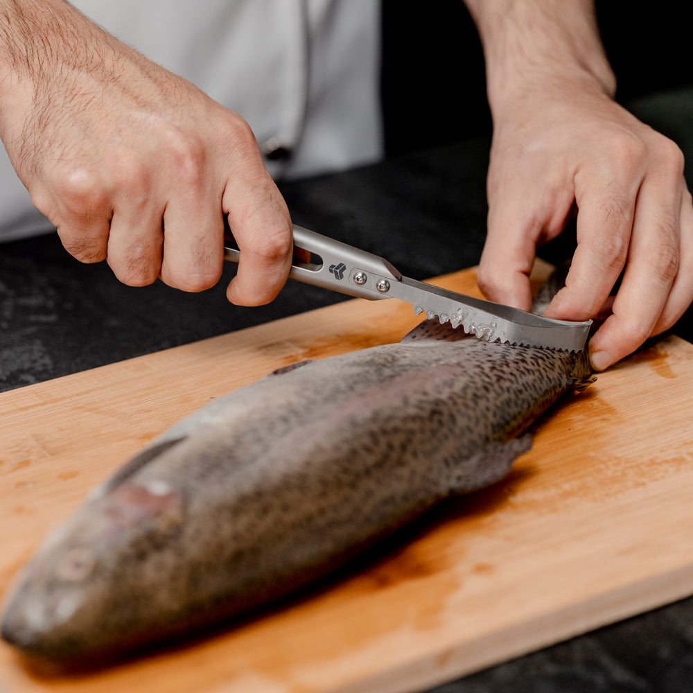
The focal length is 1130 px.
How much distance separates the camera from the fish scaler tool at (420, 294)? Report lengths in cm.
About 39.2 cm

